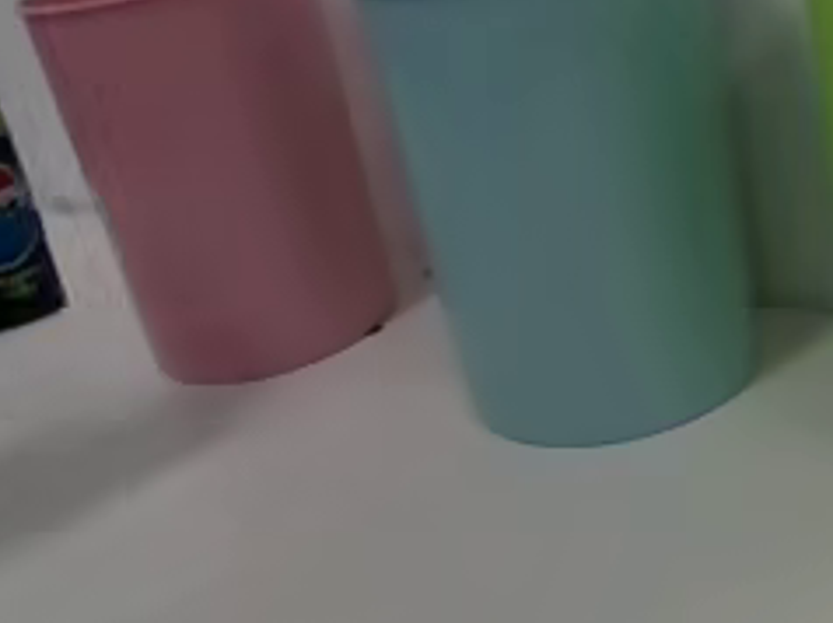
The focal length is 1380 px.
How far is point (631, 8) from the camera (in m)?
0.546
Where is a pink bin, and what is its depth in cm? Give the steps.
Location: (211, 148)
Edges: (97, 197), (353, 126)
Size in the image = √((353 - 97)² + (197 - 126)²) = 266 px
Physical size ≈ 14.6 cm
Depth = focal length × physical size / size in the image = 1380 × 14.6 / 266 = 75.7 cm
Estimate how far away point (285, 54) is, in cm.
73.0
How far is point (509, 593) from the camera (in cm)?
55.0
